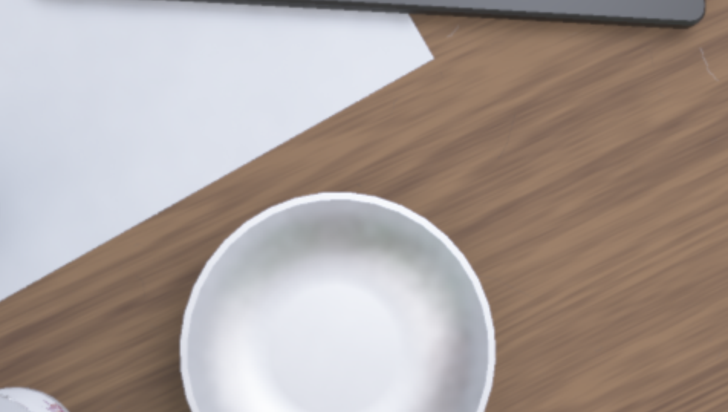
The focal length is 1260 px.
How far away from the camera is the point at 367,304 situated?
61.9 centimetres

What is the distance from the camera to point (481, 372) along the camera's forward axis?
60.1cm

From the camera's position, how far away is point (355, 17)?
0.637 m

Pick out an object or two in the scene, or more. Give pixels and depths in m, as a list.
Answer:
- bowl (337, 351): 0.614 m

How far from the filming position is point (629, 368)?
2.093ft

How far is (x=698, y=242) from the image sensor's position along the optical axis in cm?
65.1

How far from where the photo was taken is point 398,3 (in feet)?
2.062

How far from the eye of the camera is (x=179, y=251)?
61.2 cm

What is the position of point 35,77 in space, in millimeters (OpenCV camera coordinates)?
(-158, -62, 611)

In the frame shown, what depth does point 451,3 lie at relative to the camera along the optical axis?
0.633 metres

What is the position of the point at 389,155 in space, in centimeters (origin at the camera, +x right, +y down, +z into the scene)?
(1.3, -2.5, 63.3)
